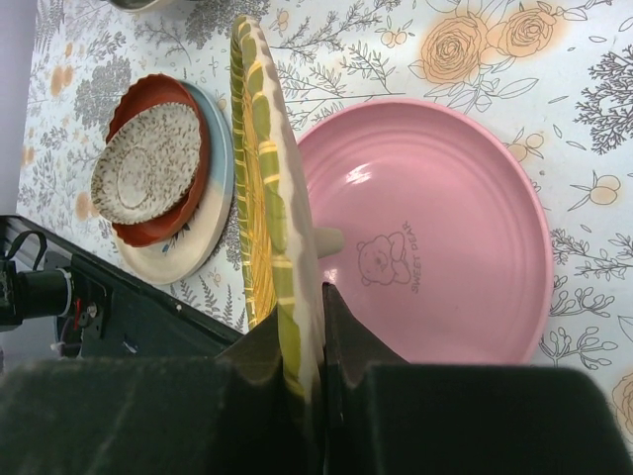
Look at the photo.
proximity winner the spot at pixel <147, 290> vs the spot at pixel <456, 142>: The spot at pixel <456, 142>.
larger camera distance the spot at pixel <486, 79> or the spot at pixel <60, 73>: The spot at pixel <60, 73>.
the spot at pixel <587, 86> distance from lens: 7.8 in.
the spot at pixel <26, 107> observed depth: 27.1 in.
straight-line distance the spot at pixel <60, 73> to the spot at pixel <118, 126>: 10.4 in.
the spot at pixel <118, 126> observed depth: 16.6 in.
